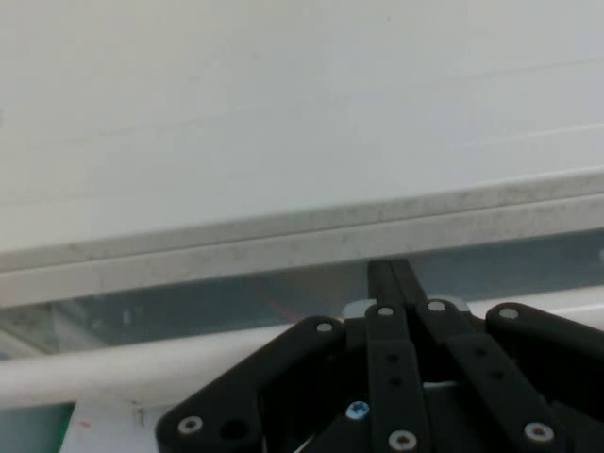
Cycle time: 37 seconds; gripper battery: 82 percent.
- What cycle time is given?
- 37 seconds
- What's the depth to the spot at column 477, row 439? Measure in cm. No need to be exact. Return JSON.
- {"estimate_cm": 10}
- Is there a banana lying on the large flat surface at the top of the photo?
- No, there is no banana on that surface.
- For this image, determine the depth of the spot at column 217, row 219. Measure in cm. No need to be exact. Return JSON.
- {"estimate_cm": 22}
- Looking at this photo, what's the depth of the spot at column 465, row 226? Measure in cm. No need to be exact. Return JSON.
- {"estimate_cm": 24}
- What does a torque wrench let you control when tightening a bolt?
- It lets you control how much turning force is applied to the bolt.
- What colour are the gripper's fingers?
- Black
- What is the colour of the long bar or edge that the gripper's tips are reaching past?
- White
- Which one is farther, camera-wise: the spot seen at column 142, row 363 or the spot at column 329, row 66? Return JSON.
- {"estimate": "spot at column 329, row 66"}
